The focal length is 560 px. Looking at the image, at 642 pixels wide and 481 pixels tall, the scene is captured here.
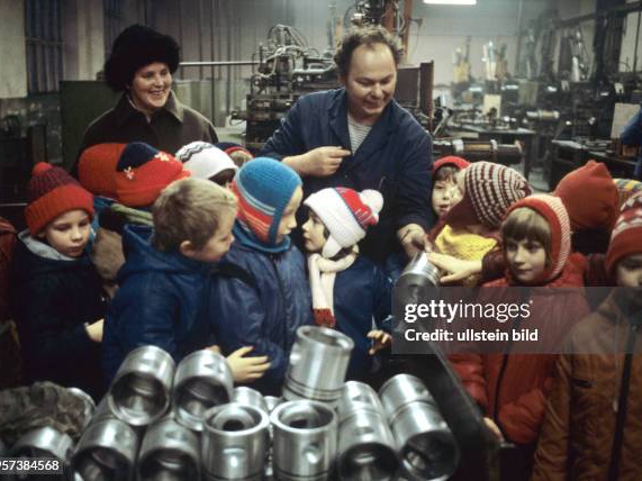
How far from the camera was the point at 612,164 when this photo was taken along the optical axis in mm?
4515

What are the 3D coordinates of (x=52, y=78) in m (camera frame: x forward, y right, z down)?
(5.07, -2.43, -1.47)

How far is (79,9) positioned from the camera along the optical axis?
16.3 feet

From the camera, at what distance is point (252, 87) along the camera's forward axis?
357 cm

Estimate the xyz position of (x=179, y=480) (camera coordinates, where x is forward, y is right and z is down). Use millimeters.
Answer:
(984, -250, 424)

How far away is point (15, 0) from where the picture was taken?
157 inches

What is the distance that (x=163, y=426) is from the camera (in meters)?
0.99

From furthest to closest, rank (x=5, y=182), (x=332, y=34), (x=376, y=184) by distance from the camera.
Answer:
(x=332, y=34) > (x=5, y=182) > (x=376, y=184)

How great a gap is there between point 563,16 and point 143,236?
1179cm

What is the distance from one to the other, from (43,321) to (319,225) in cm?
69

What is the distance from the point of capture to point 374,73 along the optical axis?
1.51 metres

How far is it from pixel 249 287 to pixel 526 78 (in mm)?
10263

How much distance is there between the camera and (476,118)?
7.56m

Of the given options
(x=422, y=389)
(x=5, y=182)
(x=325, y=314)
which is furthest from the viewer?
(x=5, y=182)

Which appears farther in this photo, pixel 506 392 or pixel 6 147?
pixel 6 147

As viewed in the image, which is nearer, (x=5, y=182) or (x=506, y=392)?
(x=506, y=392)

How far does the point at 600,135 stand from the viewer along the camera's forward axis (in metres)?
5.63

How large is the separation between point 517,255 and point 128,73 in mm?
1305

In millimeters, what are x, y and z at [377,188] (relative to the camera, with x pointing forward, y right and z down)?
(1702, 173, -160)

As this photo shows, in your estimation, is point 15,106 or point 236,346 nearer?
point 236,346

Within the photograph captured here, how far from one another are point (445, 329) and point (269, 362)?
421 millimetres

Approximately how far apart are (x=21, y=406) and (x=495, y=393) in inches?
39.3

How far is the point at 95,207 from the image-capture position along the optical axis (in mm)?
1545
